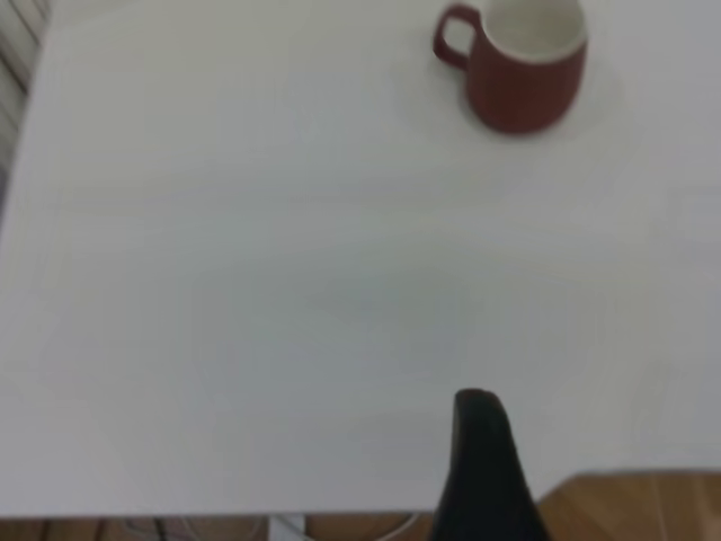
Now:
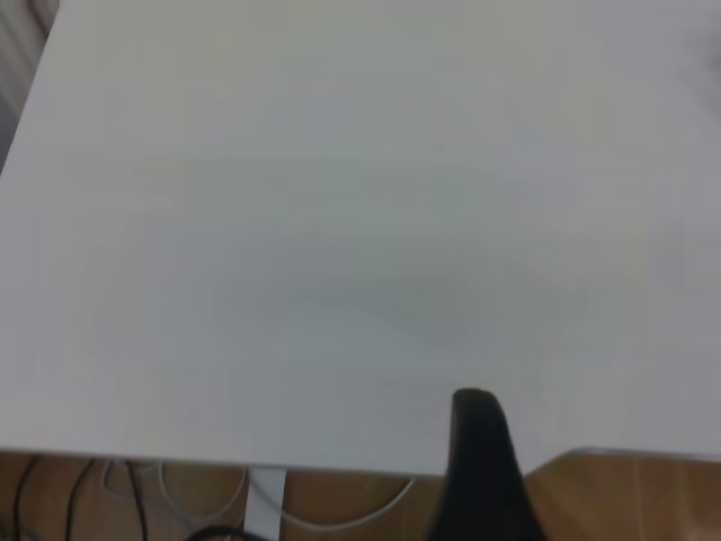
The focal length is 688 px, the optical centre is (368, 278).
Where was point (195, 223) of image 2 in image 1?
[190, 275]
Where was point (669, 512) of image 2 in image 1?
[689, 502]
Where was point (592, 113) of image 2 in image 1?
[570, 130]
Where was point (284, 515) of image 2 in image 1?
[306, 538]
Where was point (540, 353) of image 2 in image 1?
[539, 376]
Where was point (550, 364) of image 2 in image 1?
[549, 387]
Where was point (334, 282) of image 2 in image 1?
[330, 322]
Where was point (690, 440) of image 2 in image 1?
[693, 451]
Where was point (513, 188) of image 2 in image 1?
[498, 213]
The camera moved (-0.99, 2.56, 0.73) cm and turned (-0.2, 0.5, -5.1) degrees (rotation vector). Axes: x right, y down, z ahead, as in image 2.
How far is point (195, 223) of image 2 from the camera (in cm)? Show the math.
Match in image 1: (190, 275)
Lens distortion: small
With the camera's turn undone = (190, 275) rotated by (0.2, -0.5, 5.1) degrees = (185, 256)
Shift in y = 256 - 223 = 33 px
Pixels from centre = 256 - 278 = -22 px
Depth = (focal length × move down - pixels from centre × move ahead) / shift = (688 × 2.56 - (-22) × 0.73) / 33 = (1761.28 - (-16.06)) / 33 = 1777.34 / 33 = 53.9 cm
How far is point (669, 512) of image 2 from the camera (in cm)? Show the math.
Match in image 1: (689, 502)
Lens distortion: small
With the camera's turn undone = (689, 502) rotated by (0.2, -0.5, 5.1) degrees = (660, 526)
Shift in y = 526 - 512 = 14 px
Pixels from centre = 526 - 278 = 248 px
Depth = (focal length × move down - pixels from centre × move ahead) / shift = (688 × 2.56 - 248 × 0.73) / 14 = (1761.28 - 181.04) / 14 = 1580.24 / 14 = 112.9 cm
